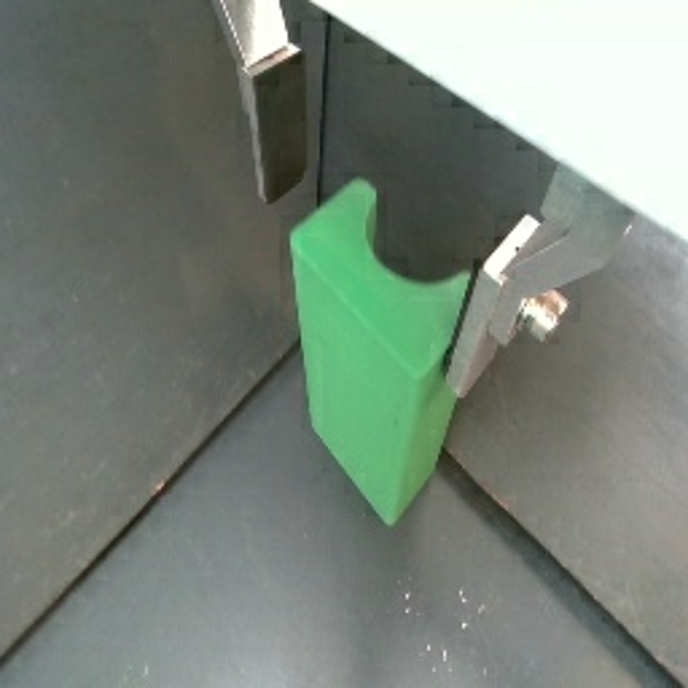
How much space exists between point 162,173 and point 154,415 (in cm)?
8.5

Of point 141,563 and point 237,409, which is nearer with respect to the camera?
point 141,563

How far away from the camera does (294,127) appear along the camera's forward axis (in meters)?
0.154

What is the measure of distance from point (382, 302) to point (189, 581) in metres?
0.135

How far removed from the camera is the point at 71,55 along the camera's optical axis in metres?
0.175

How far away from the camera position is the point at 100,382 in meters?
0.186

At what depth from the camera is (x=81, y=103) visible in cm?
17.8

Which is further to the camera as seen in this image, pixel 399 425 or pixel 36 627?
pixel 36 627

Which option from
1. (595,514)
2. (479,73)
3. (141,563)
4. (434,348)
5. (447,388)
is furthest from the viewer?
(141,563)

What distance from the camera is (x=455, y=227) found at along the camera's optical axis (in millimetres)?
203

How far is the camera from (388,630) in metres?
0.181

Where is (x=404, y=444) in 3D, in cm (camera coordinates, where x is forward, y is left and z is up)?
(14.7, -2.4, -2.6)

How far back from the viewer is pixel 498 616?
182 millimetres

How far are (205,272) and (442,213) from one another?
118mm

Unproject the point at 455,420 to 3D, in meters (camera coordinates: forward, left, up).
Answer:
(0.203, -0.058, -0.027)

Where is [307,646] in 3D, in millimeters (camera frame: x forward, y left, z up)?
(179, 12, -96)

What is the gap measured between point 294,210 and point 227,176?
0.039m

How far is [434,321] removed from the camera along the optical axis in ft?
0.427

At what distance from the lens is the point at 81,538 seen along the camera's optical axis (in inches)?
7.27

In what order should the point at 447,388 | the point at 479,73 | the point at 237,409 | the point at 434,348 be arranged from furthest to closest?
the point at 237,409, the point at 447,388, the point at 434,348, the point at 479,73

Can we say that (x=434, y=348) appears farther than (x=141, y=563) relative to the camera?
No

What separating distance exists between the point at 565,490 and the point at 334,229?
129mm

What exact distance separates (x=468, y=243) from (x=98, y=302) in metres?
0.170
